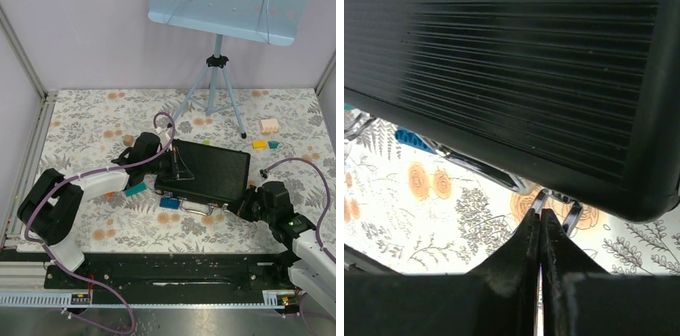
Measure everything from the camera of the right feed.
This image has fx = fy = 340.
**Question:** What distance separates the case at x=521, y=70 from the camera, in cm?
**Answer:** 13.7

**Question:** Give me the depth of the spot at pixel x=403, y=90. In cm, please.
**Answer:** 20.2

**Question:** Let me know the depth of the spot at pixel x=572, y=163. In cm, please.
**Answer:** 12.6

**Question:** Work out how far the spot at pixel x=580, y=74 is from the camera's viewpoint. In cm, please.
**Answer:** 11.7

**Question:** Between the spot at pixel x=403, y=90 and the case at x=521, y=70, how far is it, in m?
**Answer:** 0.093

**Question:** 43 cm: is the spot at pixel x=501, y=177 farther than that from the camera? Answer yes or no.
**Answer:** no

